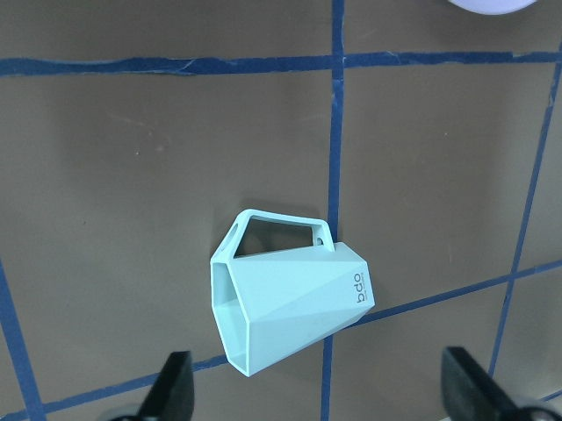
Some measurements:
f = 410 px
pixel (539, 318) z-depth: 525 mm.
pixel (350, 349) depth estimate: 406 mm.
pixel (544, 390) / pixel (285, 217) distance: 550 mm.
range to pixel (544, 390): 599 mm.
